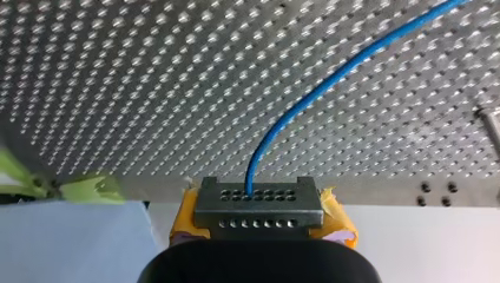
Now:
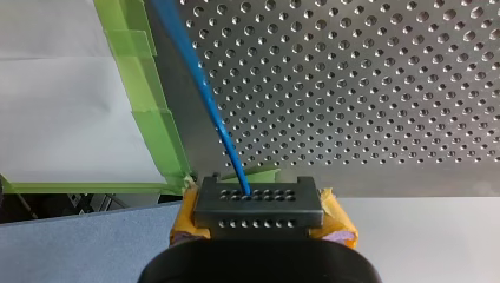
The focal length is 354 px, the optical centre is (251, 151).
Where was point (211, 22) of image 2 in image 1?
out of view
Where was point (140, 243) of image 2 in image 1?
[12, 236]
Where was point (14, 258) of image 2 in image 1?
out of view
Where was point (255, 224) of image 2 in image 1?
moved
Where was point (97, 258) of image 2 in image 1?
out of view
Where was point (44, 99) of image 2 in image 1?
out of view
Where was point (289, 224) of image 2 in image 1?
moved
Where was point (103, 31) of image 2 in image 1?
out of view
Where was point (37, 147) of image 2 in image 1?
out of view
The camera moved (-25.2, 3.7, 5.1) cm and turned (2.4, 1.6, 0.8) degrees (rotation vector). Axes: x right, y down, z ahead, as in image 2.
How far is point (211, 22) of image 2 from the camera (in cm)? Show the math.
Same point in image 1: out of view, so can't triangulate
Estimated depth ≈ 30.7 cm
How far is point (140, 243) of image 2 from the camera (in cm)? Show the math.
Same point in image 1: (12, 236)
Lens distortion: small
With the camera's turn undone = (12, 236) rotated by (-2.4, -1.6, -0.8) degrees = (-4, 257)
Disparity in x = -4 - 140 = -144 px
Pixels from centre = -4 - 251 = -255 px
Depth = (focal length * move right - pixels from centre * move ahead) / disparity = (354 * (-25.2) - (-255) * 5.1) / (-144) = (-8920.8 - (-1300.5)) / (-144) = -7620.3 / (-144) = 52.9 cm
